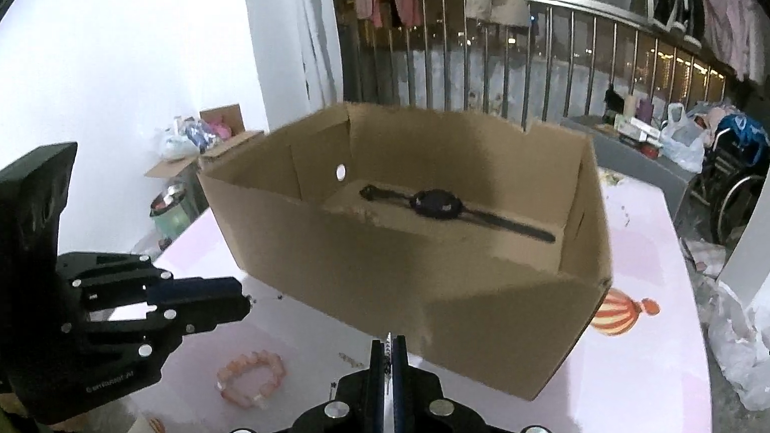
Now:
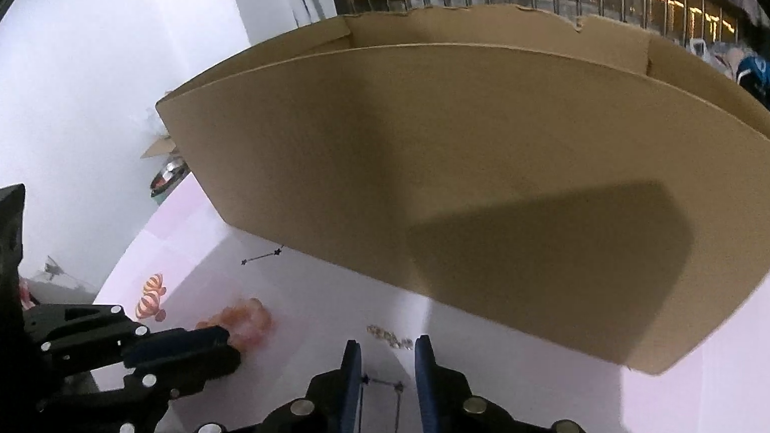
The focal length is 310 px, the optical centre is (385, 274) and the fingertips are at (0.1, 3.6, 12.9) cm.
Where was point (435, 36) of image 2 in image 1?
[415, 134]
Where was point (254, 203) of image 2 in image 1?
[266, 259]
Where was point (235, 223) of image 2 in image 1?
[248, 271]
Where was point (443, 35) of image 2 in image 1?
[421, 135]
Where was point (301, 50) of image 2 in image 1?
[308, 136]
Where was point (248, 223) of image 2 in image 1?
[259, 273]
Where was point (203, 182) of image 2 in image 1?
[226, 236]
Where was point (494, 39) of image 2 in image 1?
[461, 142]
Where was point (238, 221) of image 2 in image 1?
[251, 270]
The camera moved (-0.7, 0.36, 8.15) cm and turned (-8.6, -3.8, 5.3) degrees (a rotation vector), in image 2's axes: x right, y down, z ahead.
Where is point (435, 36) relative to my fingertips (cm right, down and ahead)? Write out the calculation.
In image 1: (415, 134)
Lens distortion: too large to triangulate
Estimated depth: about 21.6 cm
Right of the camera: about 4.5 cm
Down from the camera: about -21.5 cm
From the fingertips = (right, down, depth) - fingertips = (4.5, -21.5, 21.6) - (0.1, 3.6, 12.9) = (4.4, -25.1, 8.7) cm
Would closing now pinch that exact spot? no
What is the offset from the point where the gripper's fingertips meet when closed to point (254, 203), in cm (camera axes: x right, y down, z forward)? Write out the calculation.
In image 1: (266, 259)
Lens distortion: too large to triangulate
Estimated depth: about 16.1 cm
Right of the camera: about -7.4 cm
Down from the camera: about -4.0 cm
From the fingertips = (right, down, depth) - fingertips = (-7.4, -4.0, 16.1) - (0.1, 3.6, 12.9) = (-7.5, -7.6, 3.2) cm
Would closing now pinch that exact spot? no
